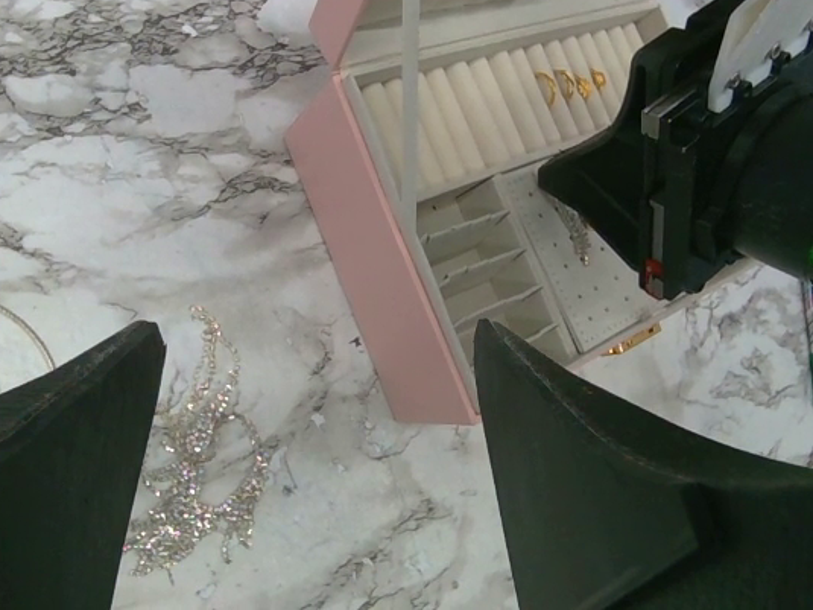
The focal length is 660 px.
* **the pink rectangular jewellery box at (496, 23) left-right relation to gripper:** right
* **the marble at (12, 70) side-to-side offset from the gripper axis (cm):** left 16
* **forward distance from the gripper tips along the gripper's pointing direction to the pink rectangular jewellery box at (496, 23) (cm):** 23
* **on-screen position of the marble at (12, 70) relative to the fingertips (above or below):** above
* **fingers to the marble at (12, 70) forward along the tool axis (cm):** 20
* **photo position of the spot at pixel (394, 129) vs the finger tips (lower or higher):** higher
